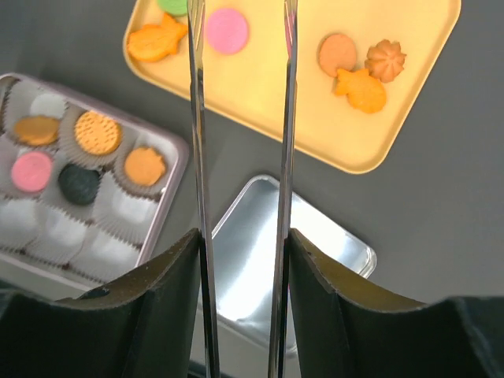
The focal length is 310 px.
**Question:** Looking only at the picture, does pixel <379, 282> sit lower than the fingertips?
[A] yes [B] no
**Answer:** A

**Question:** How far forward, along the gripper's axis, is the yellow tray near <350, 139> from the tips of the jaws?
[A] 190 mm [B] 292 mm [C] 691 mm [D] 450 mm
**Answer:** A

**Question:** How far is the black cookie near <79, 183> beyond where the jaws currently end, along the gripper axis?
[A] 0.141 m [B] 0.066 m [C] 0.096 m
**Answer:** A

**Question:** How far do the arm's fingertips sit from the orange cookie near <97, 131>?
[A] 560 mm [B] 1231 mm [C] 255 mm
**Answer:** C

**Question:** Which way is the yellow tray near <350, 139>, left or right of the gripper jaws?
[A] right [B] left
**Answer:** A

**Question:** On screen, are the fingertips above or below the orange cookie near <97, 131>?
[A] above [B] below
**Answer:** B

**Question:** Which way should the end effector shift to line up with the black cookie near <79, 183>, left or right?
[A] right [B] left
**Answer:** B

